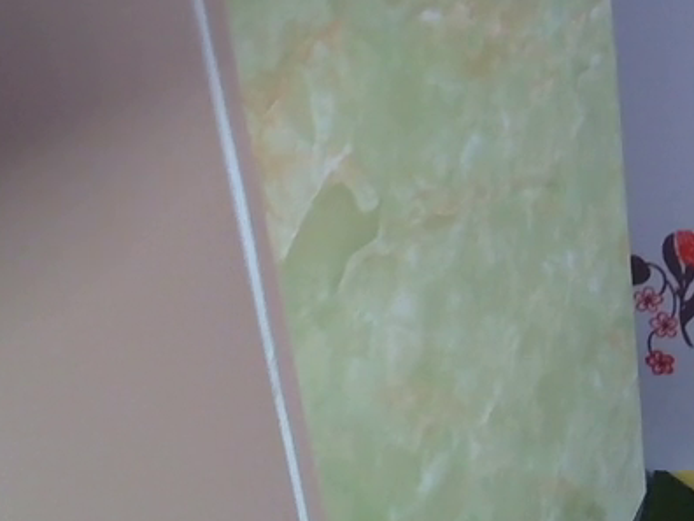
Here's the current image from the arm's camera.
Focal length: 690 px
the surface at 339,399 z-depth	213 mm
shallower of the surface at 330,314 and the surface at 561,51	the surface at 330,314
3D dist the surface at 2,0 to the surface at 489,30	208 mm
